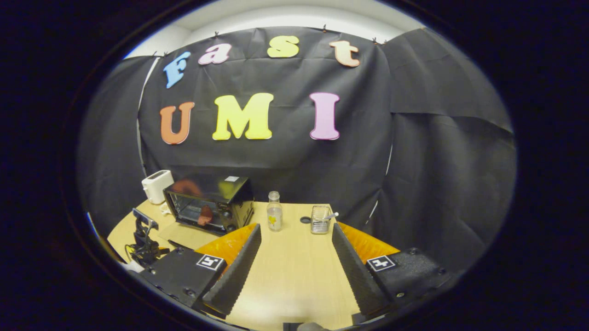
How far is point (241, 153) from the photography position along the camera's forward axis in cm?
81.0

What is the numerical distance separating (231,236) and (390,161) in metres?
0.932

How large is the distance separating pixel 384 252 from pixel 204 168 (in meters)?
0.972

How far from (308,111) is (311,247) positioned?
2.391 ft

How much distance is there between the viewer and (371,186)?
0.865 meters

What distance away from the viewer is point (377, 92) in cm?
67.2

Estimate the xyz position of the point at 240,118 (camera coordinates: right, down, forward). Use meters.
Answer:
(-0.308, -0.333, 0.756)

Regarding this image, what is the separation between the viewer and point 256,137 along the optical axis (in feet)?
2.588

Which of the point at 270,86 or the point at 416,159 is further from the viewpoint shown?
the point at 270,86

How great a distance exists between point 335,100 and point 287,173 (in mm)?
540

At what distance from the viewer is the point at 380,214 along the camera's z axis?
2.744 ft

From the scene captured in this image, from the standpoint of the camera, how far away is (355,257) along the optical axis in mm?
78

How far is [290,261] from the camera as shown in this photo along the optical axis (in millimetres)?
383

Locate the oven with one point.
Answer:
(209, 202)

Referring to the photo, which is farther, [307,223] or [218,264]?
[307,223]

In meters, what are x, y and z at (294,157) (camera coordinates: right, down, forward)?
(-0.003, -0.074, 0.809)

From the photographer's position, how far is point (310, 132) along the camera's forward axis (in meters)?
0.767

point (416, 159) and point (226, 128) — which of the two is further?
point (226, 128)
